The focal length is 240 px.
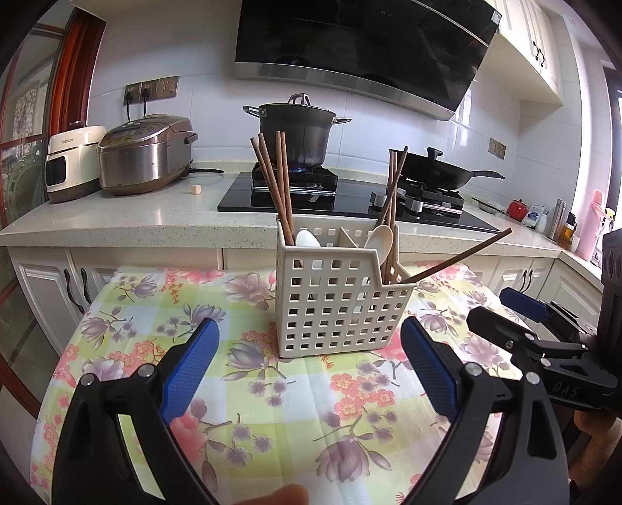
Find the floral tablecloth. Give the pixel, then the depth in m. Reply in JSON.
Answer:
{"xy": [156, 311], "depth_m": 0.294}

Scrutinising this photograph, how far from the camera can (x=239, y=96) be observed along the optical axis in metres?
0.737

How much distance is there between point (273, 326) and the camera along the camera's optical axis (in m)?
0.311

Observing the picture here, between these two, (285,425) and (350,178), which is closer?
(285,425)

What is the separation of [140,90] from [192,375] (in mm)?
1087

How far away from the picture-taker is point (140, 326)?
261 mm

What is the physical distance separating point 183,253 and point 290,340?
258 mm

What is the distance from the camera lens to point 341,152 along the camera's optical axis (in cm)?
91.3

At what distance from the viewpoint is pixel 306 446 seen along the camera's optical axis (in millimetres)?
169

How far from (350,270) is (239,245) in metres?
0.221

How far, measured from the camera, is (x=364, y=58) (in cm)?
60.6

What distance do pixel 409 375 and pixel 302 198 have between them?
1.404ft

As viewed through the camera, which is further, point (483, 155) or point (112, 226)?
point (483, 155)

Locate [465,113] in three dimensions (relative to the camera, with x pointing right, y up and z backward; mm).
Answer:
(803, 735, -884)

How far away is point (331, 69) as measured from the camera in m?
0.647

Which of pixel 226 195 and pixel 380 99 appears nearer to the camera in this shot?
pixel 226 195

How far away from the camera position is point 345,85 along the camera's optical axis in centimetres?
70.7

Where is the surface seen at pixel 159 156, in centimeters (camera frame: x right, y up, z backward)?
(-37.9, 25.0, -48.3)
